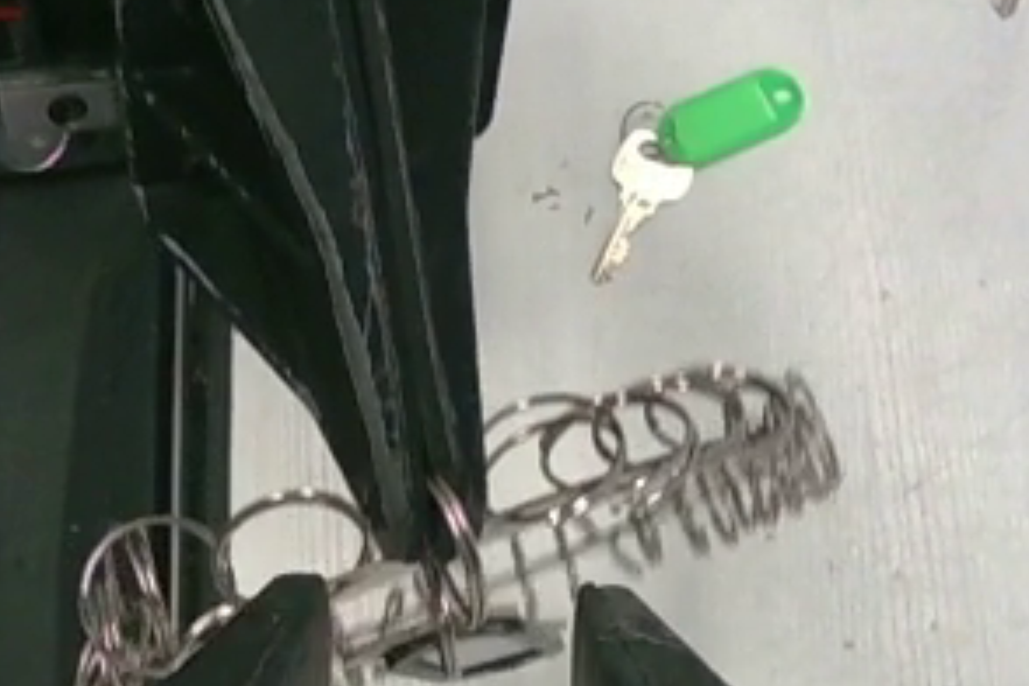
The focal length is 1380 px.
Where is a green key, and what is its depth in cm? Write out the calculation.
Pixel: (743, 113)
Endpoints: (664, 145), (800, 90)
Apparent size = sqrt((800 - 664)^2 + (145 - 90)^2) = 147 px
True size: about 4.7 cm
Depth = focal length * true size / apparent size = 1380 * 4.7 / 147 = 44.1 cm
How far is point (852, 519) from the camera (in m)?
0.419
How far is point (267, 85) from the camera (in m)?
0.161
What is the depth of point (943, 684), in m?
0.405
